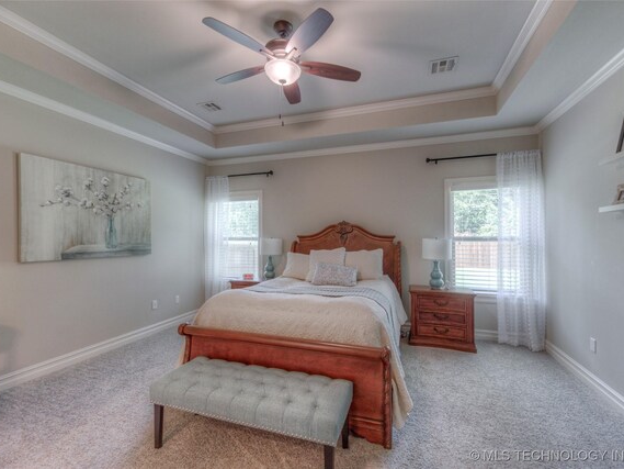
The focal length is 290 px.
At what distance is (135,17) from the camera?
2.11 m

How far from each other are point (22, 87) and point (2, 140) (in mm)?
499

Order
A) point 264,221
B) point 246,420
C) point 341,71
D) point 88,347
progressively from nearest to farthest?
1. point 246,420
2. point 341,71
3. point 88,347
4. point 264,221

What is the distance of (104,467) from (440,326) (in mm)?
3230

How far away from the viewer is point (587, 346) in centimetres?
251

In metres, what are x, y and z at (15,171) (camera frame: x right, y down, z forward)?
(-2.68, -0.57, 2.65)

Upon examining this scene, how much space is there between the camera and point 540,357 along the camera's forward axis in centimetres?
307

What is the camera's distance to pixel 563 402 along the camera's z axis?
223 centimetres

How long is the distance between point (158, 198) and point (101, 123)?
3.66 feet

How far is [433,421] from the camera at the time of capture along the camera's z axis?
6.71 feet

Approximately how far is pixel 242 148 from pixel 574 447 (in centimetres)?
452

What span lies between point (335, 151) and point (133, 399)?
145 inches

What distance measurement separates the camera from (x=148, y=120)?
3245mm

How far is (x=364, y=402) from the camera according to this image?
6.09ft

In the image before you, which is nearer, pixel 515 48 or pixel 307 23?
pixel 307 23

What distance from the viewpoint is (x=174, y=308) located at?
14.4ft

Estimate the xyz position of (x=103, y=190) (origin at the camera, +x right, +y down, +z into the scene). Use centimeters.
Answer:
(-240, -51, 336)

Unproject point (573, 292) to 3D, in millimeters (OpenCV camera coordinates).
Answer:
(2583, 573, 2761)

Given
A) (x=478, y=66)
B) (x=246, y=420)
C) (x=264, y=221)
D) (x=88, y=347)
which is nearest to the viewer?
(x=246, y=420)

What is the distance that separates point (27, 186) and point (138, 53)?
5.23 ft

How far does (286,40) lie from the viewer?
2.01m

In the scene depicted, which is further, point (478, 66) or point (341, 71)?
point (478, 66)

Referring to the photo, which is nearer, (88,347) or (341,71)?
(341,71)
